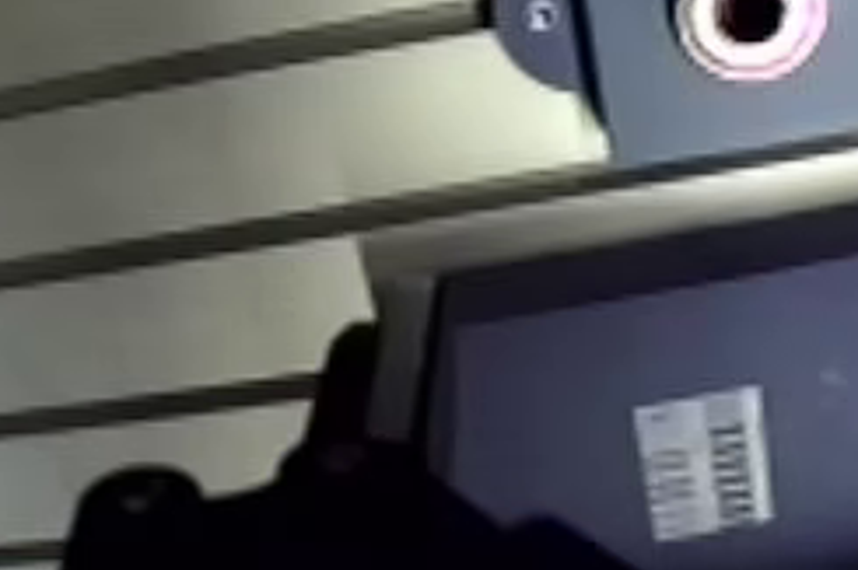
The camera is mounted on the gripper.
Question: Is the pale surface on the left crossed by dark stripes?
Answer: Yes, it is.

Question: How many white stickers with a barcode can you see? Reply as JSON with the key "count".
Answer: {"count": 1}

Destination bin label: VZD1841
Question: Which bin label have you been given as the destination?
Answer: The destination bin label is VZD1841.

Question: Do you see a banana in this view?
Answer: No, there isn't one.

Question: Could you tell me whether the white barcode label at <709, 466> would fit into a gap 60 mm wide?
Answer: yep

